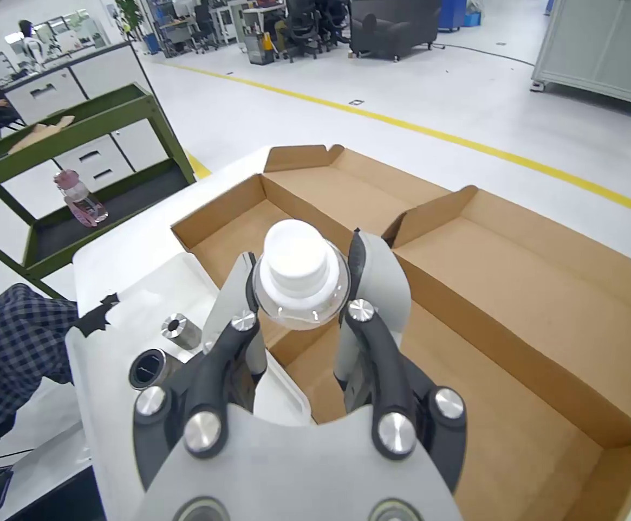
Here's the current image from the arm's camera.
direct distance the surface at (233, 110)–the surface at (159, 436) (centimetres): 307
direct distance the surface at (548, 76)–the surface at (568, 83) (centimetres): 15
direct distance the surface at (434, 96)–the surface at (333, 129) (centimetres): 91
